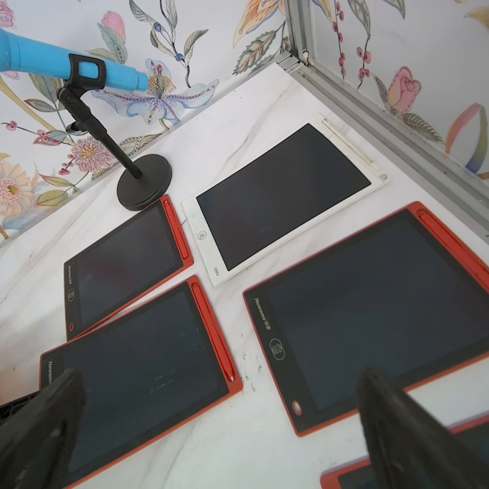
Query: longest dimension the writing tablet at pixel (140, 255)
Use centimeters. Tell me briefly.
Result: Roughly 22.4 centimetres at its longest.
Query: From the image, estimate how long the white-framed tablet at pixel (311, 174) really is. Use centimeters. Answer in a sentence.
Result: It comes to about 25.4 centimetres.
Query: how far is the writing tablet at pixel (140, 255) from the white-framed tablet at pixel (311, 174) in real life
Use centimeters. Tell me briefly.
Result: About 28.1 centimetres, straight-line.
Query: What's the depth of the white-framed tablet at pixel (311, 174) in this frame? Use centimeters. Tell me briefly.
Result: Around 38.0 centimetres.
